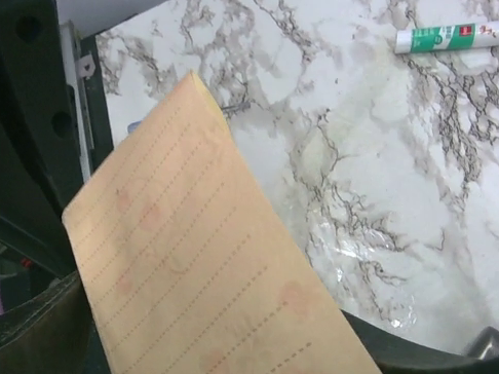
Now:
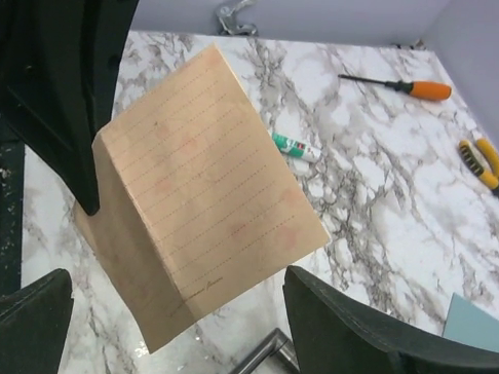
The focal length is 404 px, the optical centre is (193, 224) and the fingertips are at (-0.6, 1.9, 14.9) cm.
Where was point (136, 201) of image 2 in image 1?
[95, 310]
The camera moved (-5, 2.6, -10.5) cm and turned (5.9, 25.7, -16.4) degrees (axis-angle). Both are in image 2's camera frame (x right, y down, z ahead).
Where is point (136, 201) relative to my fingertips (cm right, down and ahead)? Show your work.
Same point in image 1: (95, 310)
Lens distortion: small
Corrected for the turn = (95, 310) rotated by (-5.9, -25.7, 16.4) degrees = (-180, 313)
Shift in x = -180 − 136 = -316 px
Pixels from centre = -180 − 193 = -373 px
Depth = (focal length × move right − pixels from centre × move ahead) / shift = (404 × (-5) − (-373) × (-10.5)) / (-316) = (-2020 − 3916.5) / (-316) = -5936.5 / (-316) = 18.8 cm
Right of the camera = (x − centre x) × depth / focal length = (136 − 193) × 18.8 / 404 = -2.7 cm
Down from the camera = (y − centre y) × depth / focal length = (201 − 224) × 18.8 / 404 = -1.1 cm
Offset = (right, down, depth) − fingertips = (-2.7, -1.1, 18.8) − (-0.6, 1.9, 14.9) = (-2.1, -3.0, 3.9) cm
Is that point where the fingertips would close? no
